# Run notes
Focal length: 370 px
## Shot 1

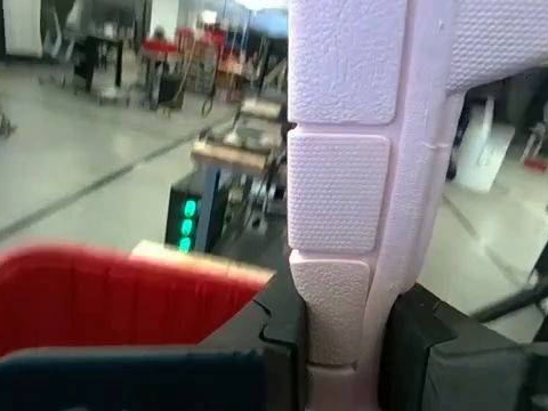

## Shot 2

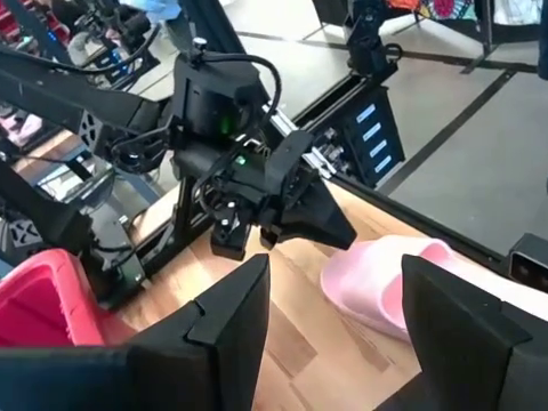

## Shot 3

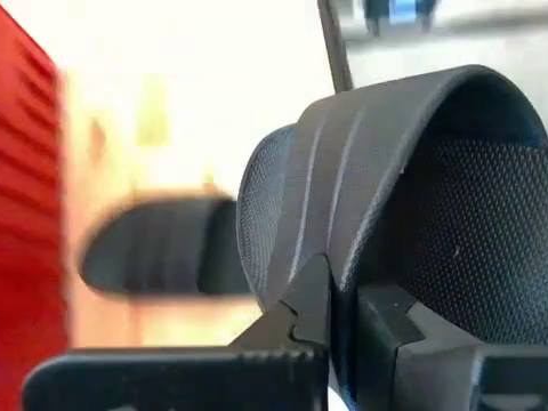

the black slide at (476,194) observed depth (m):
0.141
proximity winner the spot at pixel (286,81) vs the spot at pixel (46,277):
spot at pixel (46,277)
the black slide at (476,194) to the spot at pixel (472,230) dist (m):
0.014
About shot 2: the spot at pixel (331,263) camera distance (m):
0.425
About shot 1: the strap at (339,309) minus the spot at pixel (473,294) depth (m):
-2.447
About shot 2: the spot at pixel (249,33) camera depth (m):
3.846
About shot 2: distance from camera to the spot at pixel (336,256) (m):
0.433
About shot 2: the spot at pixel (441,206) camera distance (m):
1.453
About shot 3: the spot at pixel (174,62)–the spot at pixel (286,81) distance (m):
0.136
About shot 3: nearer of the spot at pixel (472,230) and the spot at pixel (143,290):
spot at pixel (472,230)
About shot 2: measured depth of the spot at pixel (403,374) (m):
0.330
